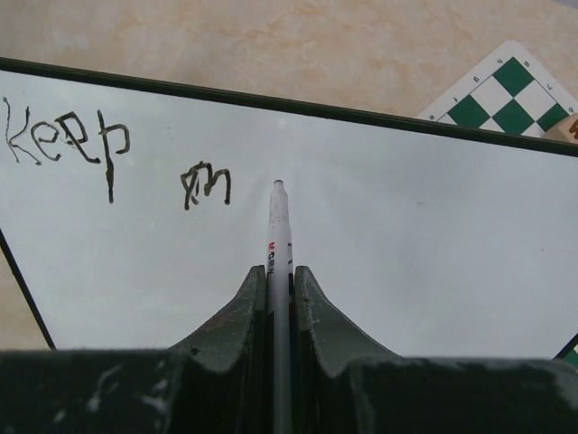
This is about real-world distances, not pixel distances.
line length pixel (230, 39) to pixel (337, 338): 44.9 centimetres
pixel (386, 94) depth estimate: 44.8 centimetres
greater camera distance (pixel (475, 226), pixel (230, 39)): Pixel (230, 39)
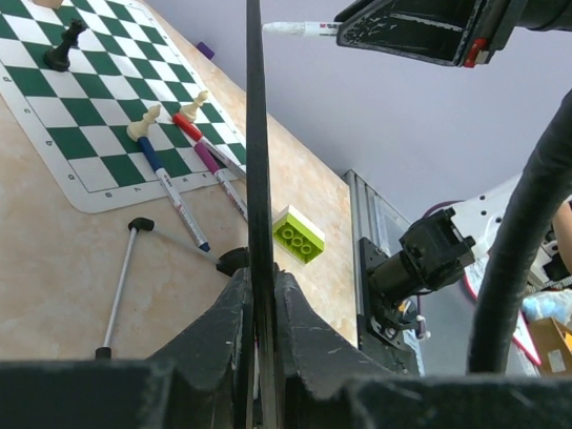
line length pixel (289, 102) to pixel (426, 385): 85.6 centimetres
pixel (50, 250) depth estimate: 33.0 centimetres
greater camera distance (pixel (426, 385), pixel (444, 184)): Pixel (444, 184)
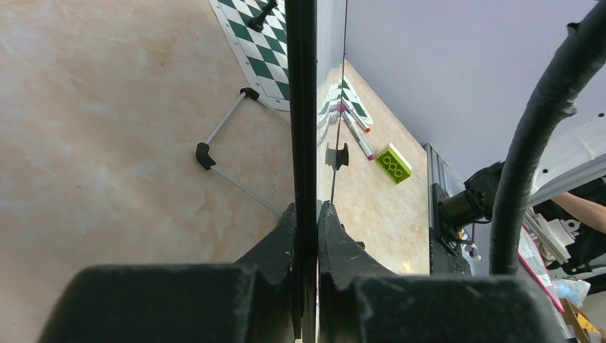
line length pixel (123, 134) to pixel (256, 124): 15.4 centimetres
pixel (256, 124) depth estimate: 36.5 centimetres
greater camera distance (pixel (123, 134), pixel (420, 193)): Pixel (420, 193)
